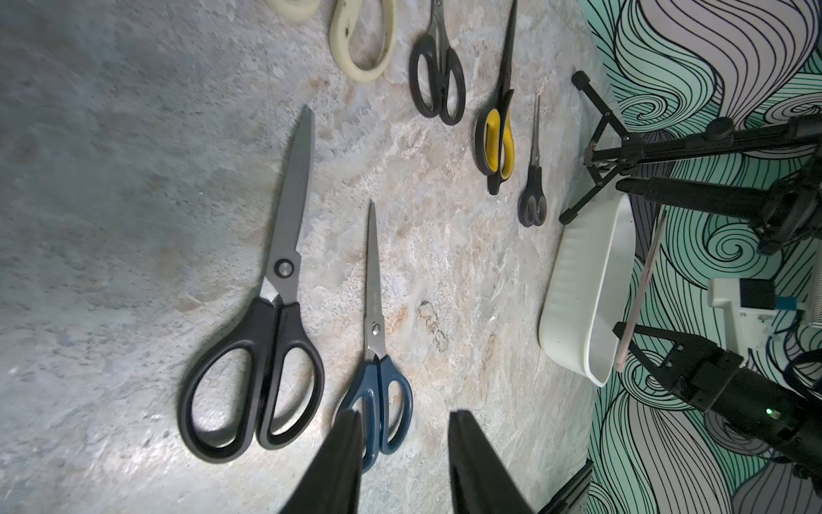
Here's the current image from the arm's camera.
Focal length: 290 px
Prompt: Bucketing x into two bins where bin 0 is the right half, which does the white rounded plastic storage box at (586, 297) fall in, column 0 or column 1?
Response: column 0

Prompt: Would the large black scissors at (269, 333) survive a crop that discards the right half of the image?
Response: yes

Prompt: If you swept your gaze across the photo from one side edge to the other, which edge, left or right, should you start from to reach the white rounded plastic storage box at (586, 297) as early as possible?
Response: right

